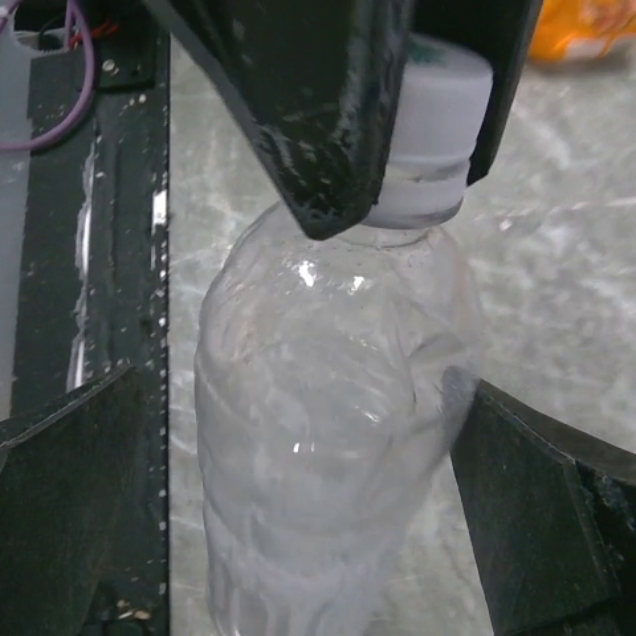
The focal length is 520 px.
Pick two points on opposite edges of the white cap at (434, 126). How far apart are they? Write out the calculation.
Physical span ≈ 2.9 cm
Endpoints: (410, 227), (455, 45)
Apparent span = √((455 - 410)² + (227 - 45)²) = 187 px
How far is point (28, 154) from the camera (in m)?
0.44
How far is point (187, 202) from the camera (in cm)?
41.6
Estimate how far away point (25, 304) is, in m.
0.40
